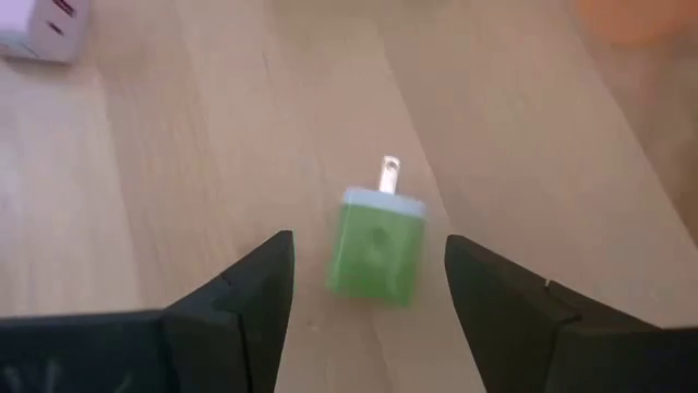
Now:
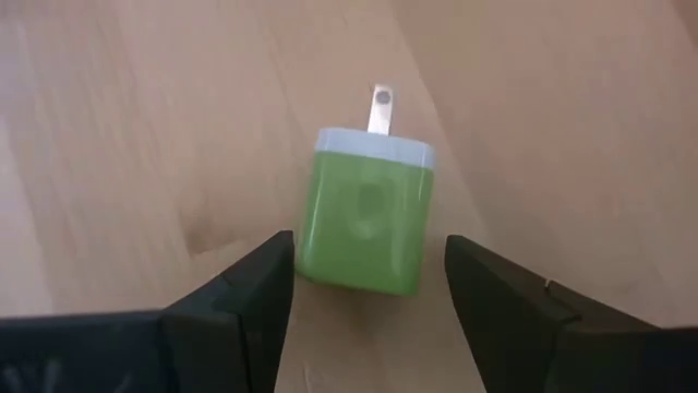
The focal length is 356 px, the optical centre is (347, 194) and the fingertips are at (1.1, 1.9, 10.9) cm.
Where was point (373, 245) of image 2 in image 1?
[381, 271]
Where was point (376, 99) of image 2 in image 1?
[386, 167]
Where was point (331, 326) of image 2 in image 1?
[346, 331]
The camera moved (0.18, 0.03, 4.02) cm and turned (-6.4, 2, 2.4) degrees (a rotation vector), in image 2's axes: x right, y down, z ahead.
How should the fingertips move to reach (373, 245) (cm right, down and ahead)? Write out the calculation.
Same point in image 1: (381, 271)
Lens distortion: small
Corrected for the turn = (381, 271) rotated by (6.4, -2, -2.4) degrees = (370, 229)
Parallax in y = 229 − 245 = -16 px
Pixels from centre = 229 − 194 = 35 px
Depth = (focal length × move down − pixels from centre × move ahead) / parallax = (356 × 0.03 − 35 × 4.02) / (-16) = (10.68 − 140.7) / (-16) = -130.02 / (-16) = 8.1 cm
Right of the camera = (x − centre x) × depth / focal length = (373 − 347) × 8.1 / 356 = 0.6 cm
Down from the camera = (y − centre y) × depth / focal length = (245 − 194) × 8.1 / 356 = 1.2 cm
Offset = (right, down, depth) − fingertips = (0.6, 1.2, 8.1) − (1.1, 1.9, 10.9) = (-0.5, -0.7, -2.8) cm
Would closing now pinch that exact spot? maybe
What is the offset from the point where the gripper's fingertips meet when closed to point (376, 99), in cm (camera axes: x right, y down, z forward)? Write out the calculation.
Same point in image 1: (386, 167)
Lens distortion: small
Corrected for the turn = (386, 167) rotated by (6.4, -2, -2.4) degrees = (372, 125)
Parallax in y = 125 − 99 = 26 px
Pixels from centre = 125 − 194 = -69 px
Depth = (focal length × move down − pixels from centre × move ahead) / parallax = (356 × 0.03 − (-69) × 4.02) / 26 = (10.68 − (-277.38)) / 26 = 288.06 / 26 = 11.1 cm
Right of the camera = (x − centre x) × depth / focal length = (376 − 347) × 11.1 / 356 = 0.9 cm
Down from the camera = (y − centre y) × depth / focal length = (99 − 194) × 11.1 / 356 = -3.0 cm
Offset = (right, down, depth) − fingertips = (0.9, -3.0, 11.1) − (1.1, 1.9, 10.9) = (-0.2, -4.9, 0.2) cm
Would closing now pinch that exact spot? no
